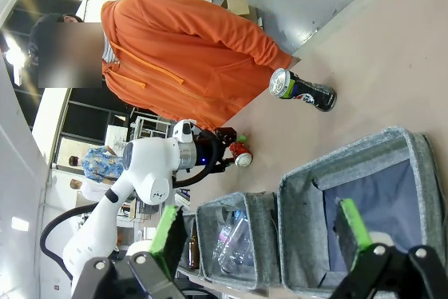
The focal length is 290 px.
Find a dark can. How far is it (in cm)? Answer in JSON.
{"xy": [302, 90], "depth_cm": 53.9}
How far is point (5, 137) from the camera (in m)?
3.043
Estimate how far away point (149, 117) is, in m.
6.035
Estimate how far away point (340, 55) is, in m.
0.580
